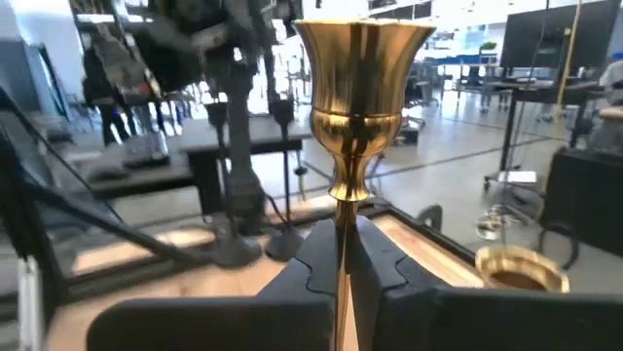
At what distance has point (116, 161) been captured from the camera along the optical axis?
108.4cm

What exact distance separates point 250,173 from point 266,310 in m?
0.618

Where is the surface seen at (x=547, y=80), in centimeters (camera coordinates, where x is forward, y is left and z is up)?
(235.4, -180.2, 73.3)

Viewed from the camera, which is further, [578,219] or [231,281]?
[578,219]

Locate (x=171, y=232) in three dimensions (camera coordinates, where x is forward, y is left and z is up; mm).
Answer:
(785, 342, -137)

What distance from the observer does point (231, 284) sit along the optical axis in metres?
0.373

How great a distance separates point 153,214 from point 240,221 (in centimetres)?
222.7

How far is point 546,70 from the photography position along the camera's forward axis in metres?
2.357

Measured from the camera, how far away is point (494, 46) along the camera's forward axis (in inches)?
179.78

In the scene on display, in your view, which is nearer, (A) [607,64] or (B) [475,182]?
(A) [607,64]

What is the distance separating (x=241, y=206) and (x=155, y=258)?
0.217 metres

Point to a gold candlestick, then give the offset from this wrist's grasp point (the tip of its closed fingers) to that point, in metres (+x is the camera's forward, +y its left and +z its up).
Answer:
(363, 68), offset (-0.029, -0.003, 0.046)

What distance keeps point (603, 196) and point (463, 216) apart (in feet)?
2.843

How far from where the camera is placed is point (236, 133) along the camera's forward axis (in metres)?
0.614

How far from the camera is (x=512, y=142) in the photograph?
311.5 centimetres

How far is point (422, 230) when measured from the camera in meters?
0.735

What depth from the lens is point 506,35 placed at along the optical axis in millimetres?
2622

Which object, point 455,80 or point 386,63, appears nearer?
point 386,63
